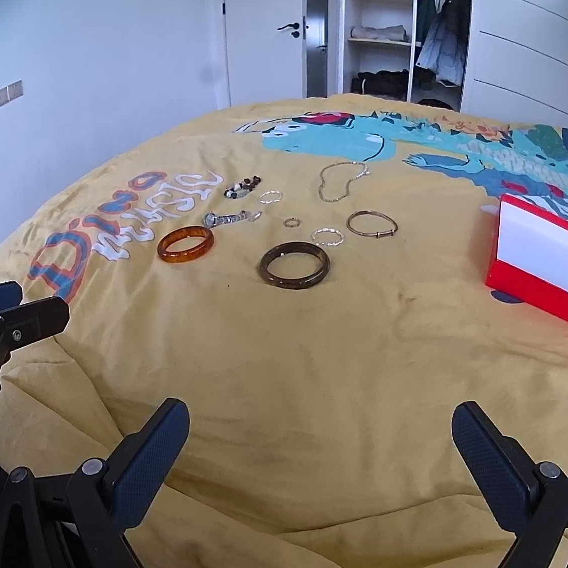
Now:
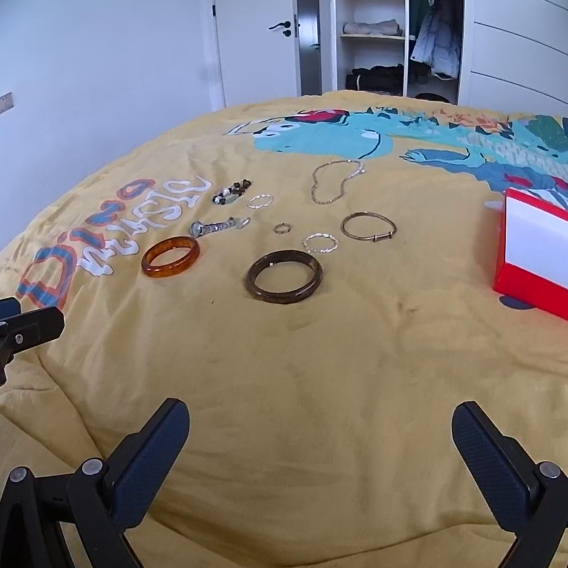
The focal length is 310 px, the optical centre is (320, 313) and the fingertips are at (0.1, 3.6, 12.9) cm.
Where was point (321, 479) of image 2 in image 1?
[327, 445]
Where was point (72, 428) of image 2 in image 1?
[89, 400]
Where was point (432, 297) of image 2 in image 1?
[429, 289]
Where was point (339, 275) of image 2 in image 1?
[344, 266]
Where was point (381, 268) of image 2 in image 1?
[383, 262]
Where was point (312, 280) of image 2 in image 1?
[320, 269]
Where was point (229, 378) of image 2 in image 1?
[244, 354]
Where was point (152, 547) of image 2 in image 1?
[171, 513]
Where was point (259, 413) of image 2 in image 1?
[272, 385]
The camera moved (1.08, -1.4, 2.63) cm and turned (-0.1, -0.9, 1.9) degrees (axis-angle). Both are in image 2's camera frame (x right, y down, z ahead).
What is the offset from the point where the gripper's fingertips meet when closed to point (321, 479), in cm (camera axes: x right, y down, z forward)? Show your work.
In image 1: (327, 445)
Lens distortion: too large to triangulate
Depth ≈ 17.6 cm
Right of the camera ≈ 0.1 cm
Down from the camera ≈ 10.5 cm
From the fingertips = (right, down, depth) - fingertips = (0.1, 10.5, 17.6) - (0.1, 3.6, 12.9) = (0.0, 6.9, 4.7) cm
Would closing now pinch that exact spot? no
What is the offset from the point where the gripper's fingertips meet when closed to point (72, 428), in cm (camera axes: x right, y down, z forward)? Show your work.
In image 1: (89, 400)
Lens distortion: too large to triangulate
Depth ≈ 17.9 cm
Right of the camera ≈ -20.2 cm
Down from the camera ≈ 9.4 cm
From the fingertips = (right, down, depth) - fingertips = (-20.2, 9.4, 17.9) - (0.1, 3.6, 12.9) = (-20.3, 5.8, 5.0) cm
Would closing now pinch that exact spot? no
